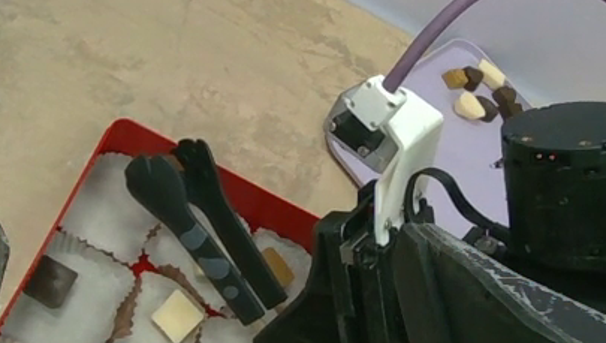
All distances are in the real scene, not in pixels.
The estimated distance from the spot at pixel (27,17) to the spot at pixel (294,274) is 0.31 m.
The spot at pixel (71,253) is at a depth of 0.43 m.
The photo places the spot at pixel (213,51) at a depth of 0.61 m.
